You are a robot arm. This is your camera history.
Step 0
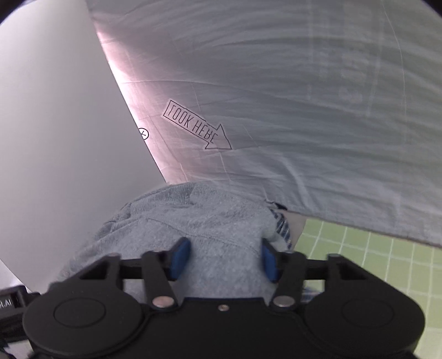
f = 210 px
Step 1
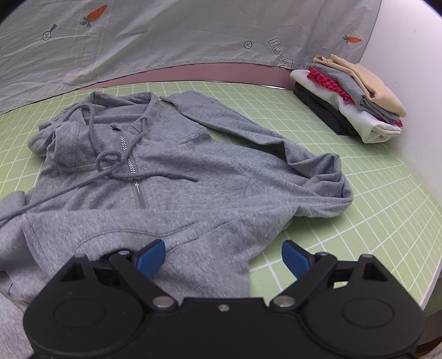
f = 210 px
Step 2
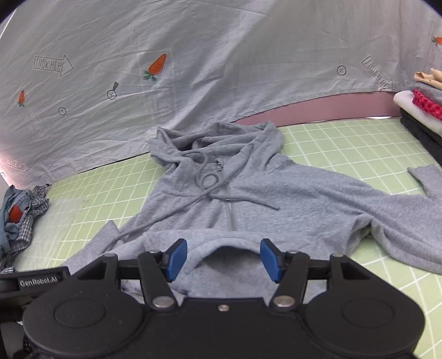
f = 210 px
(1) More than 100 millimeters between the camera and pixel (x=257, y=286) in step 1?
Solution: Yes.
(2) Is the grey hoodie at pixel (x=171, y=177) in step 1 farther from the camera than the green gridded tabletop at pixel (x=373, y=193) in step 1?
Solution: No.
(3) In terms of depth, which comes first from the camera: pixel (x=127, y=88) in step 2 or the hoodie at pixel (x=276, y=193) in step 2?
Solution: The hoodie at pixel (x=276, y=193) in step 2.
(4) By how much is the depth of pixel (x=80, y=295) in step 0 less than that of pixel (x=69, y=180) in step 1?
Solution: 150 millimeters.
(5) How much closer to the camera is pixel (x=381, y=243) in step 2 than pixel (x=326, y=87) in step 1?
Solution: 259 millimeters.
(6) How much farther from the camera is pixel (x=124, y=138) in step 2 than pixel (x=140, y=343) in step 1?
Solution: 466 millimeters.
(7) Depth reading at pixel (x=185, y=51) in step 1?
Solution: 460 millimeters.
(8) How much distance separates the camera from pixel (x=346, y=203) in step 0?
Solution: 270 millimeters.
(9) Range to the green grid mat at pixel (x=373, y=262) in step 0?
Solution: 210 millimeters.
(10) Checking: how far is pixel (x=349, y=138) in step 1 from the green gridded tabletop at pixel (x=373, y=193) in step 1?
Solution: 210 millimeters.
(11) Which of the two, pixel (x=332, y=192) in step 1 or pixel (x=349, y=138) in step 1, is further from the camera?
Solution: Pixel (x=349, y=138) in step 1.
